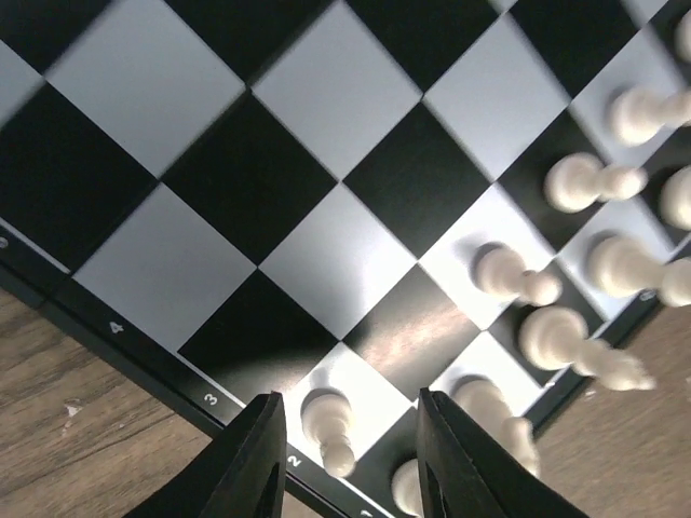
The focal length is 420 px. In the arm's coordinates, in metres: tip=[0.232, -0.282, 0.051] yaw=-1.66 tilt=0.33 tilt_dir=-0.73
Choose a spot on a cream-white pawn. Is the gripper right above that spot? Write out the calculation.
Cream-white pawn: pixel (579, 180)
Going straight down, the gripper lands at: (332, 366)
Error right in the picture ≈ 0.069 m
Error up in the picture ≈ 0.052 m
Picture right, in the arm's axes = (cos(yaw), sin(yaw)) = (cos(-1.66), sin(-1.66)) = (-0.089, -0.996)
Picture up, in the arm's axes = (-sin(yaw), cos(yaw)) = (0.996, -0.089)
Move = error right × picture right + error up × picture up = 0.069 × (-0.089, -0.996) + 0.052 × (0.996, -0.089) = (0.046, -0.073) m
New position = tip + move = (0.232, -0.282) + (0.046, -0.073) = (0.278, -0.355) m
Distance to move = √(0.046² + (-0.073)²) = 0.086 m
Lined up (within 0.02 m)? 0.086 ≥ 0.02, so no
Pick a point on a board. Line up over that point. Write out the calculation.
Board: pixel (255, 196)
Going straight down, the gripper lands at: (332, 366)
Error right in the picture ≈ -0.019 m
Error up in the picture ≈ 0.048 m
Picture right, in the arm's axes = (cos(yaw), sin(yaw)) = (cos(-1.66), sin(-1.66)) = (-0.089, -0.996)
Picture up, in the arm's axes = (-sin(yaw), cos(yaw)) = (0.996, -0.089)
Move = error right × picture right + error up × picture up = -0.019 × (-0.089, -0.996) + 0.048 × (0.996, -0.089) = (0.049, 0.015) m
New position = tip + move = (0.232, -0.282) + (0.049, 0.015) = (0.281, -0.267) m
Distance to move = √(0.049² + 0.015²) = 0.051 m
Lined up before the move (within 0.02 m)? 0.051 ≥ 0.02, so no
